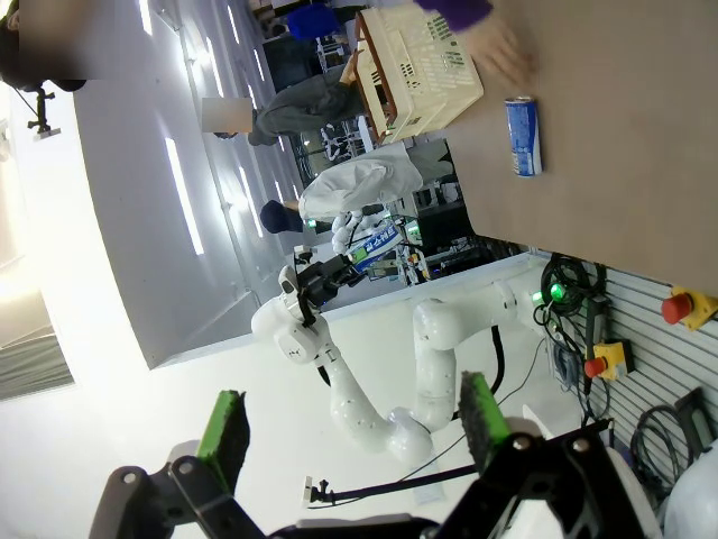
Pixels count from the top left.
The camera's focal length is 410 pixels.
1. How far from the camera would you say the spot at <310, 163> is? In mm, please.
approximately 6516 mm
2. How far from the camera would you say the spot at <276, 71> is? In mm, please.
approximately 6730 mm
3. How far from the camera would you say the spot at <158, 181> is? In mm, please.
approximately 2951 mm
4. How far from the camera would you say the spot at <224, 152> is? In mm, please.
approximately 4628 mm
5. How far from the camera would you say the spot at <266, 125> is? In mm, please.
approximately 1927 mm
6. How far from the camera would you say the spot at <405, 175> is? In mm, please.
approximately 2067 mm
